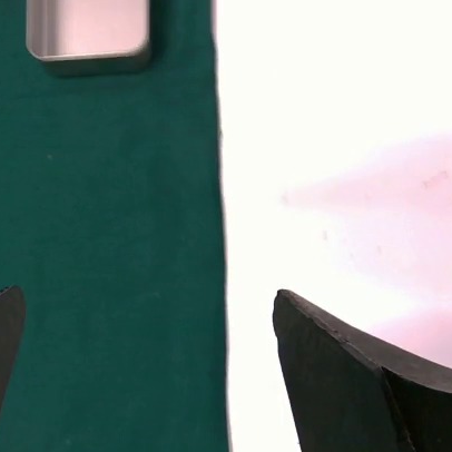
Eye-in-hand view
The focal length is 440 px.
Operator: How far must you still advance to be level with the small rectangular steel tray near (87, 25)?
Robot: 26.8 cm
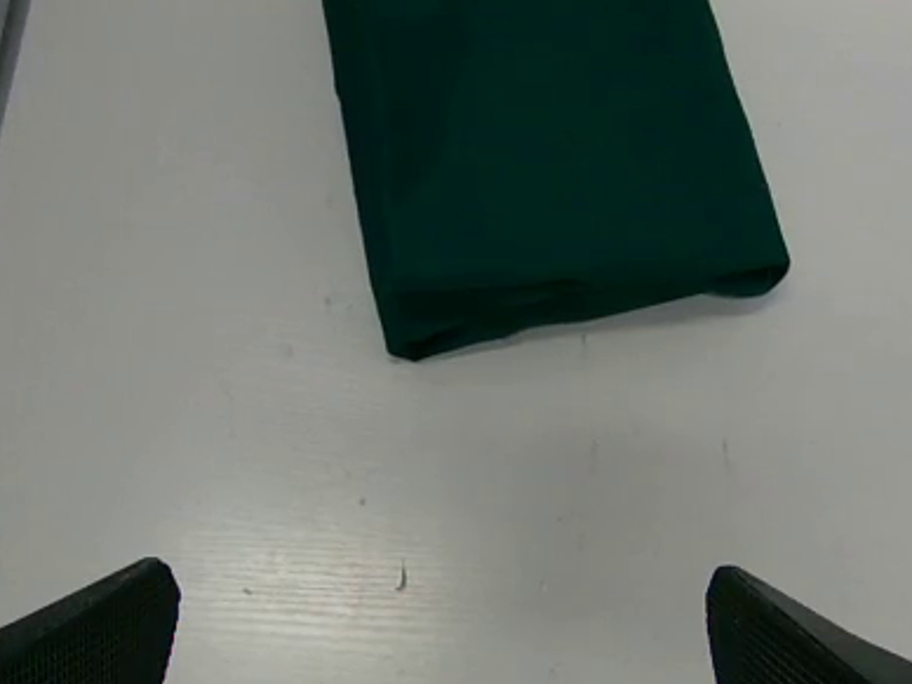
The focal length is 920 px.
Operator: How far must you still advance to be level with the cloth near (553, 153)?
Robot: 29.8 cm
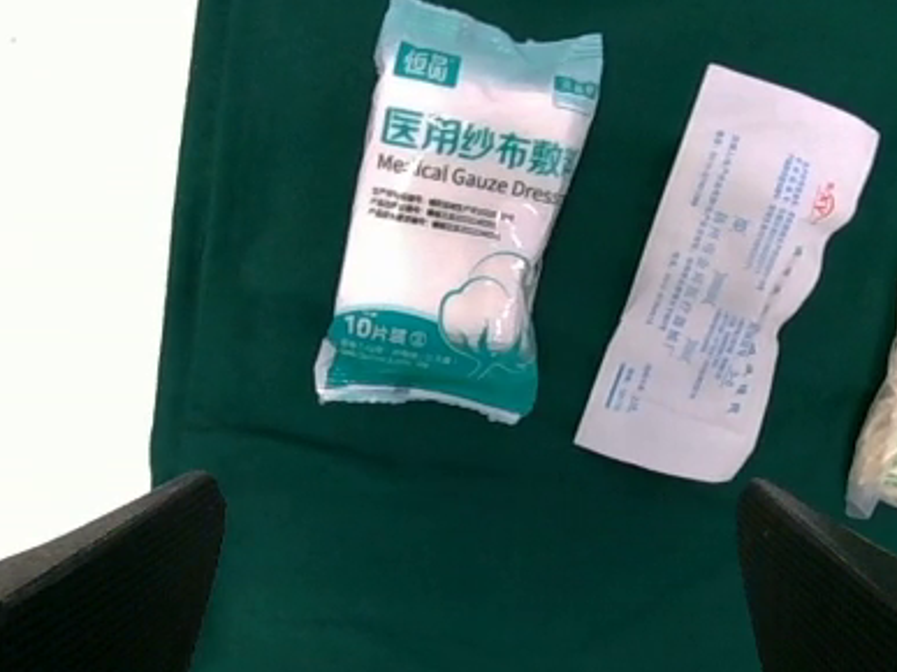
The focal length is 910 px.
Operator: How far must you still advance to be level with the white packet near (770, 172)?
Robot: 12.3 cm
